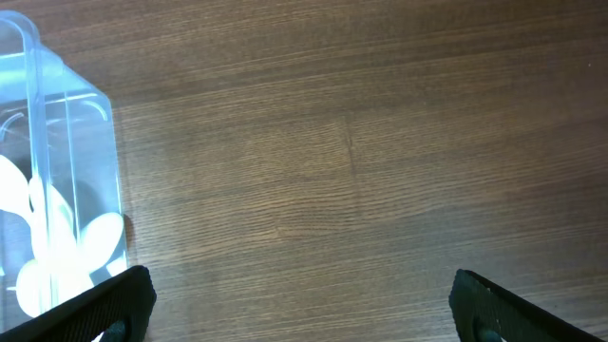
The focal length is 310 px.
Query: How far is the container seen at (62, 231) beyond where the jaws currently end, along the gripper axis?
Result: 5.0 in from the fingertips.
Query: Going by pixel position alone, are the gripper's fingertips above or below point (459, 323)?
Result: The gripper's fingertips appear above point (459, 323) in the image.
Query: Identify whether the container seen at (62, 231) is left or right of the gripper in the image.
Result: That's left.
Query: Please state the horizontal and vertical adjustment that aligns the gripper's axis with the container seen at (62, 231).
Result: Move the gripper 7.5 in left and 2.9 in down.
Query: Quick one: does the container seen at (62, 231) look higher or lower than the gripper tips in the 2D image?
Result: The container seen at (62, 231) is higher in the 2D image.
